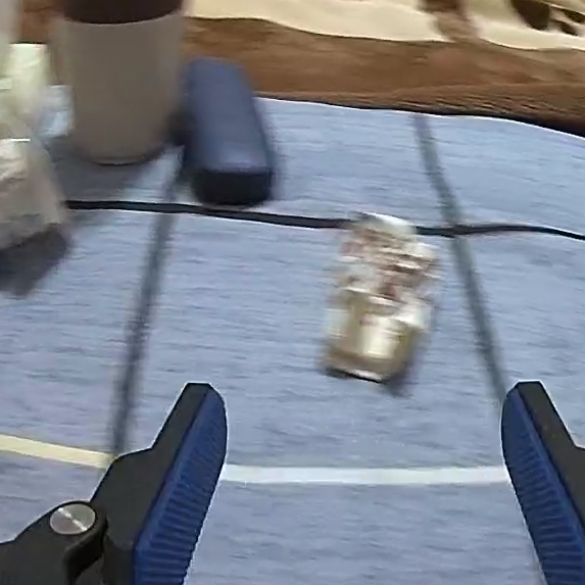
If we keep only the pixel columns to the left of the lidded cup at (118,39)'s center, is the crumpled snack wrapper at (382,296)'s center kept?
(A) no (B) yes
A
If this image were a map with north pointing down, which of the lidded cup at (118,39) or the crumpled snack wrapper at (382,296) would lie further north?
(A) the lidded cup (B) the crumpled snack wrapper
B
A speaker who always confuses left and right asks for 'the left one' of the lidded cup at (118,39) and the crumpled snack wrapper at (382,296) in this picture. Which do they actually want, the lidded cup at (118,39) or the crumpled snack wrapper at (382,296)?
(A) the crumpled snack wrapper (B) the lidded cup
A
